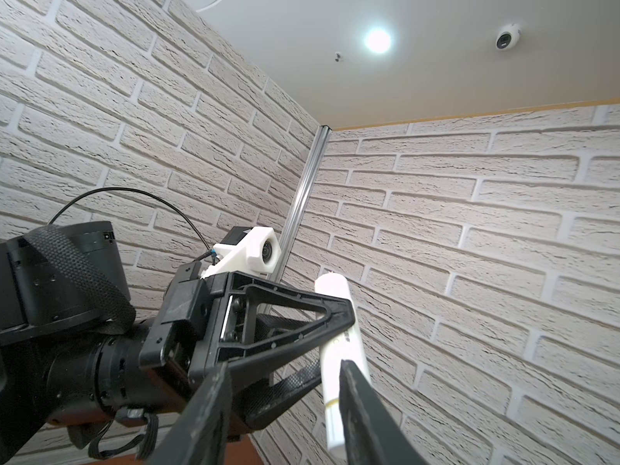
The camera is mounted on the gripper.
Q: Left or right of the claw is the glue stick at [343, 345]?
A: The answer is right.
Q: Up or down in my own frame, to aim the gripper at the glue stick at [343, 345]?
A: Move down.
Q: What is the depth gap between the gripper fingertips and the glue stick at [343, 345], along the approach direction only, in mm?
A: 38 millimetres along the approach axis.
